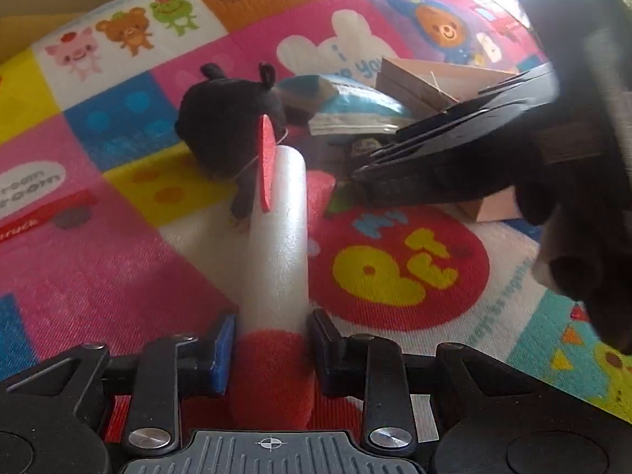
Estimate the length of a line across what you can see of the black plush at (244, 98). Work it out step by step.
Physical size ≈ 8.3 cm
Endpoints: (189, 147), (275, 72)
Size in the image = √((275 − 189)² + (147 − 72)²) = 114 px
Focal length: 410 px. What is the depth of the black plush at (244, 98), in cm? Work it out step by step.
Distance = focal length × physical size / size in the image = 410 × 8.3 / 114 = 29.9 cm
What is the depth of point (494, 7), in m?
0.58
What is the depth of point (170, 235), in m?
0.25
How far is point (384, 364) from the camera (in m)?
0.09
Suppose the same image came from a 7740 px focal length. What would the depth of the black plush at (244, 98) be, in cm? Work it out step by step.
Distance = focal length × physical size / size in the image = 7740 × 8.3 / 114 = 563.5 cm
